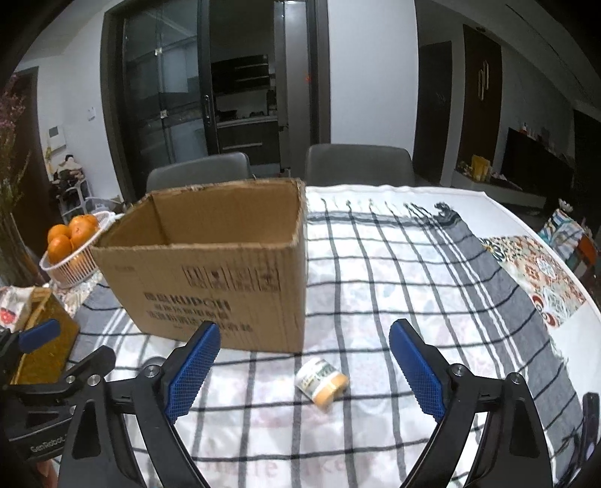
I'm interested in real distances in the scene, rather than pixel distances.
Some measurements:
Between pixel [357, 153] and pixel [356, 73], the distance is eighty-five centimetres.
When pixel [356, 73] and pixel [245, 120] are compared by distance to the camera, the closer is pixel [356, 73].
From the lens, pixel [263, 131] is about two hundred eighty-six centimetres away.
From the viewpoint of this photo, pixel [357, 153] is sixty-six centimetres away.
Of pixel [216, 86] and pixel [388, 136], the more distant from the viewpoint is pixel [216, 86].
